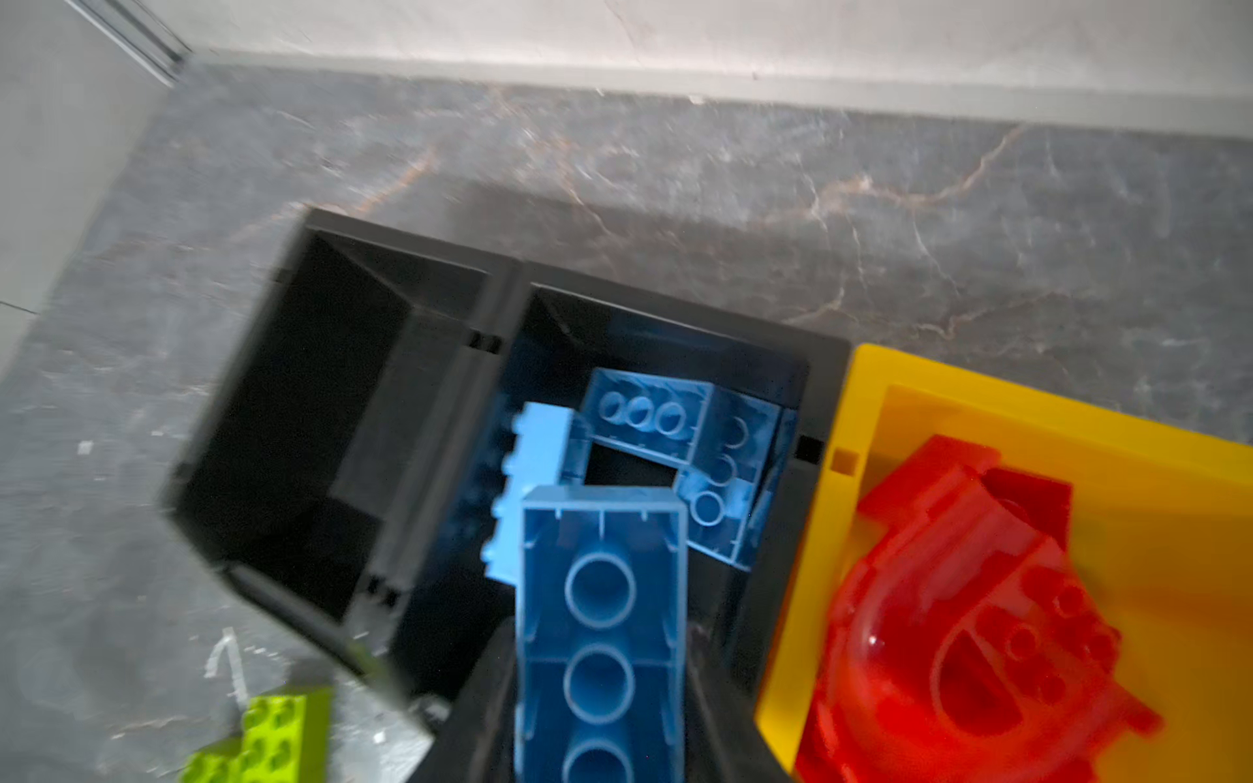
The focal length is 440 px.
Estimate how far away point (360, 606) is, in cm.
15.1
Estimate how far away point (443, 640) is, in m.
0.170
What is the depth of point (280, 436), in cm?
21.9
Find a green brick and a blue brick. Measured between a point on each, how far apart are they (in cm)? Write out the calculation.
Green brick: pixel (284, 719), depth ~ 21.1 cm
Blue brick: pixel (602, 588), depth ~ 8.7 cm
Gap in the image plane ~ 18.9 cm
Depth gap = 21.1 - 8.7 = 12.4 cm
Straight-line distance = sqrt(gap in the image plane**2 + depth gap**2) = sqrt(18.9**2 + 12.4**2) = 22.6 cm
